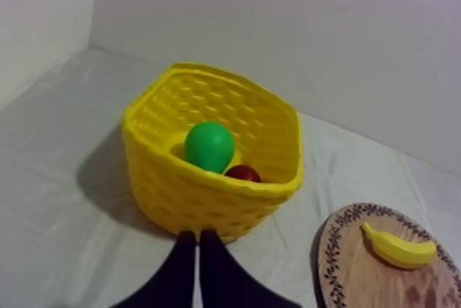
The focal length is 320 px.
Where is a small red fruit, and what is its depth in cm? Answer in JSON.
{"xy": [240, 169], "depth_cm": 36.8}
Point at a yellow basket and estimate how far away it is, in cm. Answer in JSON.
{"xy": [191, 199], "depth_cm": 27.1}
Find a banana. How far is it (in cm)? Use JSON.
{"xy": [406, 255], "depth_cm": 33.8}
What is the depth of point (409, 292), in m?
0.311
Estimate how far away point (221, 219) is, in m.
0.285
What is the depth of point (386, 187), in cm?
49.7
